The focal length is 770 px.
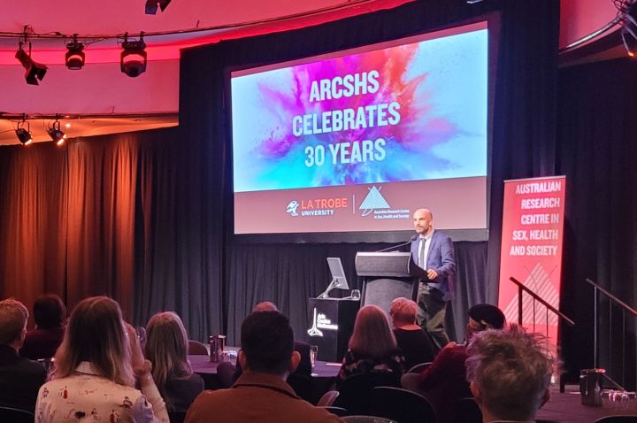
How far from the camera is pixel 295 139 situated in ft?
27.9

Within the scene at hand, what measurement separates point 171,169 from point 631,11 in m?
6.80

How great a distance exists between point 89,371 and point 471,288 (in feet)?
18.7

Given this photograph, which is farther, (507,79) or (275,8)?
(275,8)

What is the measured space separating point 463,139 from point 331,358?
7.70 ft

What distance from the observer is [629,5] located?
5.26 m

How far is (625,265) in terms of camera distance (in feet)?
22.4

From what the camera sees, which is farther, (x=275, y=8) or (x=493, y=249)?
(x=275, y=8)

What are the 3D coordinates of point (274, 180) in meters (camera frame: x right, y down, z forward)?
(-0.50, -0.36, 8.74)

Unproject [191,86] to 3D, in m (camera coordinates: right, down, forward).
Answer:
(-1.63, -1.61, 9.89)

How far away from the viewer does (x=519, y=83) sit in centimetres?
696

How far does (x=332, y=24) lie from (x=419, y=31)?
1.28 meters

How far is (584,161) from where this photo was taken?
23.4 feet

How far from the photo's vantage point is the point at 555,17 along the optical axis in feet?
22.1

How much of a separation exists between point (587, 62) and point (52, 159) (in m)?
8.33

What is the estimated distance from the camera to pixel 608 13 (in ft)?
21.0

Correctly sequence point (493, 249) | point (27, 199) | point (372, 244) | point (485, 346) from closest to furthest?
point (485, 346), point (493, 249), point (372, 244), point (27, 199)

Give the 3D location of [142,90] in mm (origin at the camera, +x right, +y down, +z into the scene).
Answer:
(-2374, -1633, 10430)

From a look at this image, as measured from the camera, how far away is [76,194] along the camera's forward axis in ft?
38.4

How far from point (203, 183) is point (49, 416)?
7.65m

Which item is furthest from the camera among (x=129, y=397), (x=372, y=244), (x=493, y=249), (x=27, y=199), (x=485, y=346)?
(x=27, y=199)

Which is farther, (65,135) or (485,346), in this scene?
(65,135)

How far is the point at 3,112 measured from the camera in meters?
10.5
